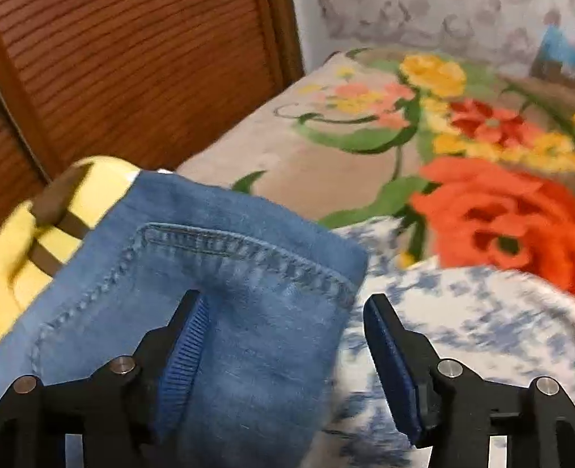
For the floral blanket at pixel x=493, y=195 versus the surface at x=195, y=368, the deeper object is the floral blanket at pixel x=493, y=195.
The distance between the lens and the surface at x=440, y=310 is 28.4 centimeters.
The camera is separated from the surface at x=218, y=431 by 10.3 centimeters.
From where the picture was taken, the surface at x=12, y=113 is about 41.0 centimeters away.
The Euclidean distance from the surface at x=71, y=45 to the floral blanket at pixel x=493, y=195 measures 79.9 centimeters.
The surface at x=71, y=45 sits 45.5 centimeters from the camera.
